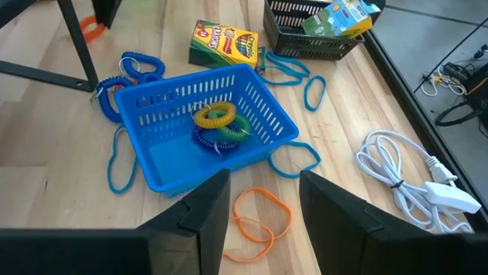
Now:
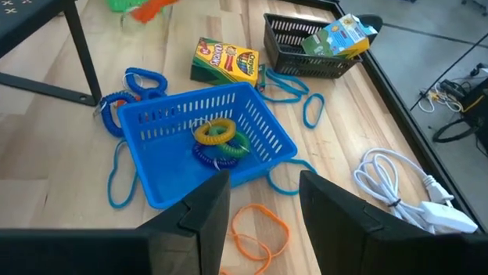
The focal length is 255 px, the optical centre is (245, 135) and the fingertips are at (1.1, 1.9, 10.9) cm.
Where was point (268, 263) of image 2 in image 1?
[270, 245]
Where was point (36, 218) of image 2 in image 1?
[36, 205]
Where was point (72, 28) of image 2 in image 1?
[63, 9]
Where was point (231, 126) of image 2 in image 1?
[230, 109]
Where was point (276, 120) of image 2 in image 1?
[277, 102]
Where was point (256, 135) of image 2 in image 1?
[256, 118]
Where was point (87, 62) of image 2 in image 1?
[81, 46]
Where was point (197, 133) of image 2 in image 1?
[196, 117]
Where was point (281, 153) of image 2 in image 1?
[283, 135]
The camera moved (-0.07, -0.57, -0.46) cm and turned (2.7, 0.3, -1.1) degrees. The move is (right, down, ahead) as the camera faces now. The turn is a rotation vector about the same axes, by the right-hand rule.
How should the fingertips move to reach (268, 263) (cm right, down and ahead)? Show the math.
Match in image 1: (270, 245)
Lens distortion: small
Without the rotation = (270, 245) rotated by (-2.7, -0.3, 1.1) degrees = (267, 260)
Disparity in y = 260 - 263 = -3 px, too small to triangulate
Depth by eye ~ 24.3 cm
Right of the camera = (x - centre x) * depth / focal length = (268 - 245) * 24.3 / 255 = 2.2 cm
Down from the camera = (y - centre y) * depth / focal length = (263 - 135) * 24.3 / 255 = 12.2 cm
Offset = (right, down, depth) - fingertips = (2.2, 12.2, 24.3) - (1.1, 1.9, 10.9) = (1.1, 10.3, 13.4) cm
Is that point where the fingertips would close? no
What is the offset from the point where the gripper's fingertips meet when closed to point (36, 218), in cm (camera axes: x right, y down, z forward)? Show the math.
Match in image 1: (36, 205)
Lens distortion: small
Without the rotation = (36, 205) rotated by (-2.7, -0.3, 1.1) degrees = (29, 214)
Disparity in x = 29 - 36 = -7 px, too small to triangulate
Depth by eye ~ 22.1 cm
Right of the camera ~ -18.4 cm
Down from the camera ~ 7.2 cm
Offset = (right, down, depth) - fingertips = (-18.4, 7.2, 22.1) - (1.1, 1.9, 10.9) = (-19.5, 5.3, 11.2) cm
Is that point where the fingertips would close? no
